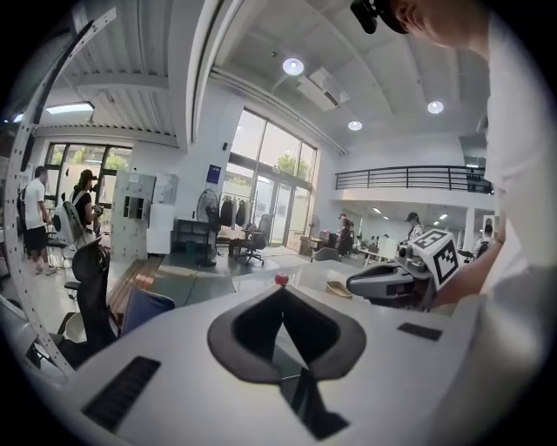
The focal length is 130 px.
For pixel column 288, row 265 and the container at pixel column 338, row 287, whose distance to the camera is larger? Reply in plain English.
Pixel column 288, row 265 is farther.
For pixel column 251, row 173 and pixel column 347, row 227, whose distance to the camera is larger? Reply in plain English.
Pixel column 347, row 227 is farther.
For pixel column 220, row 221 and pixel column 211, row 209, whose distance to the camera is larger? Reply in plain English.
Pixel column 220, row 221 is farther.
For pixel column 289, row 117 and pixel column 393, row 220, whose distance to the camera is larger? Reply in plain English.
Pixel column 393, row 220 is farther.
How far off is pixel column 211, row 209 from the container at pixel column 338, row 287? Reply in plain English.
The distance is about 240 cm.
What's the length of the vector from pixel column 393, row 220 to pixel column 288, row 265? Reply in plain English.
Around 607 cm.
